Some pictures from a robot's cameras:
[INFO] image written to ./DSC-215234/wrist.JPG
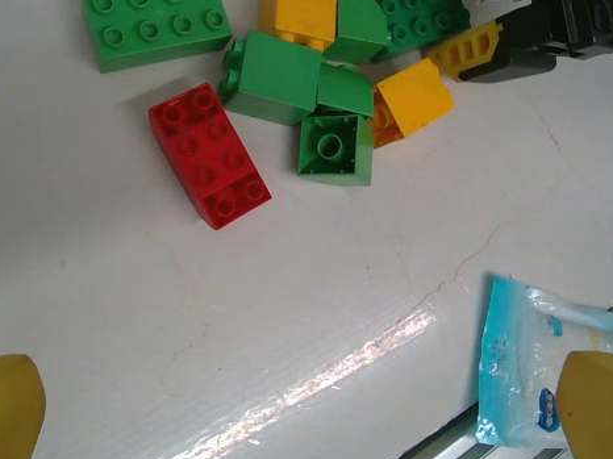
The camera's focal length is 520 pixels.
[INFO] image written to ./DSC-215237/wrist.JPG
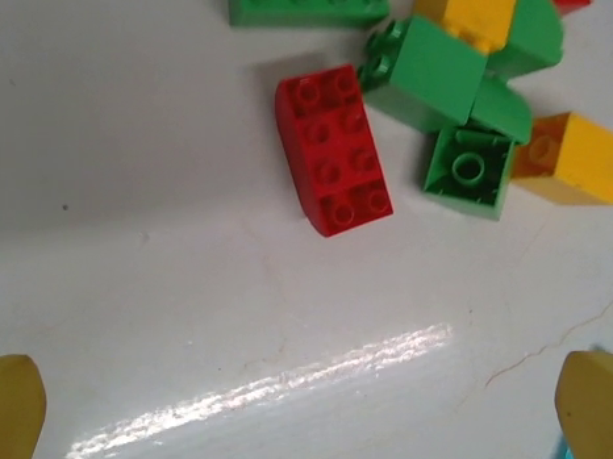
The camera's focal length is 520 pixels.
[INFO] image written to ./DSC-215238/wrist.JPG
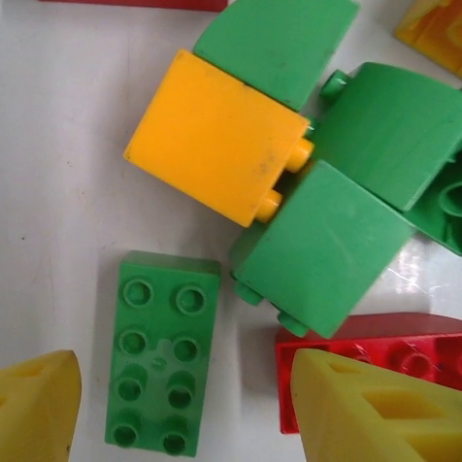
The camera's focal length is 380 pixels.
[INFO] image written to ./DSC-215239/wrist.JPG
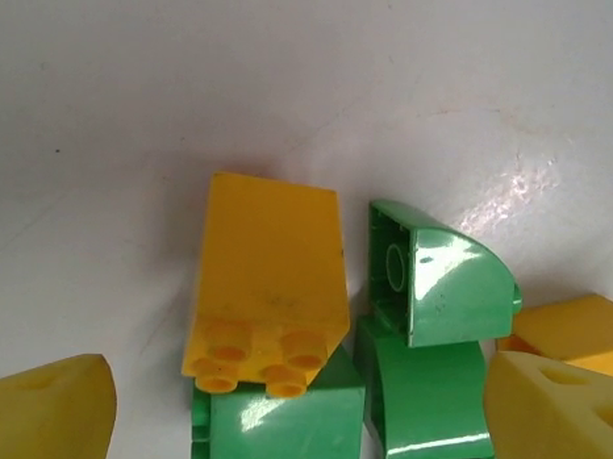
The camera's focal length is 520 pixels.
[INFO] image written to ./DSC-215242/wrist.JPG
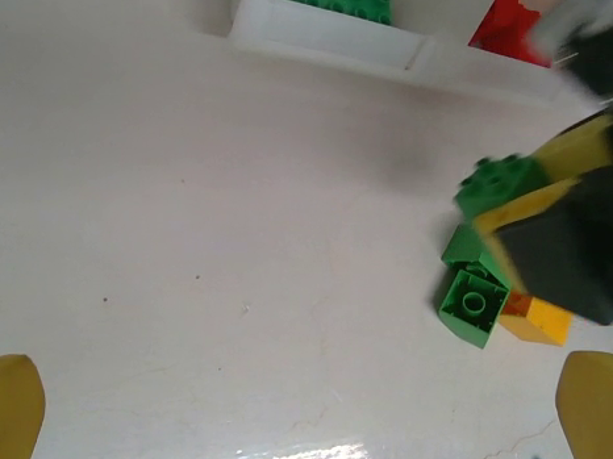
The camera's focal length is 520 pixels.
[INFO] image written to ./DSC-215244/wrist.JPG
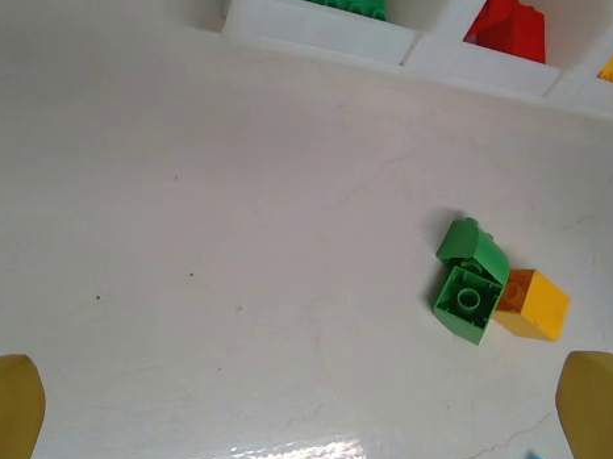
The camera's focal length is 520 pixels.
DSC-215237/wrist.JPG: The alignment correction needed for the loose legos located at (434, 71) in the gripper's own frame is 0.055 metres to the right and 0.025 metres up.
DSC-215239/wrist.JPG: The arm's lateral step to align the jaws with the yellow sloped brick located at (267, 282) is 0.006 metres to the left.
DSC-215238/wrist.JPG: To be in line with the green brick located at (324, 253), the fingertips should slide 0.037 metres to the right.
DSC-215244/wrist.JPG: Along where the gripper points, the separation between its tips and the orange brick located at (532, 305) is 0.187 metres.
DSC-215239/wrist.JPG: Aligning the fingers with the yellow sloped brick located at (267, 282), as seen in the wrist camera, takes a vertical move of 0.006 metres up.
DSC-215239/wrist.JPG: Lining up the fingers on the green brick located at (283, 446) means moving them 0.003 metres to the left and 0.041 metres down.
